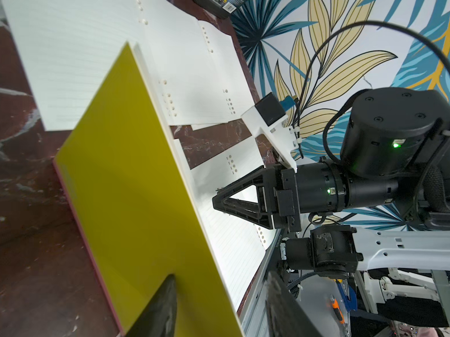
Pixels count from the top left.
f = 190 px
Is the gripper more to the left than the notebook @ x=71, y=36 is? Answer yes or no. no
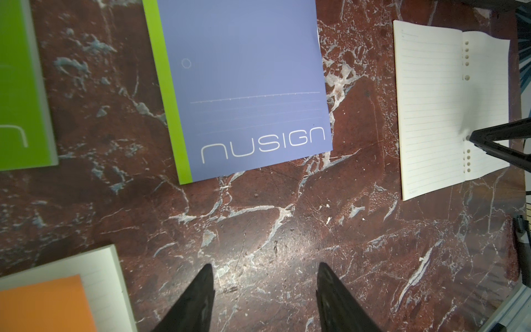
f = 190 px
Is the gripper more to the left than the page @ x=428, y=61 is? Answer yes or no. yes
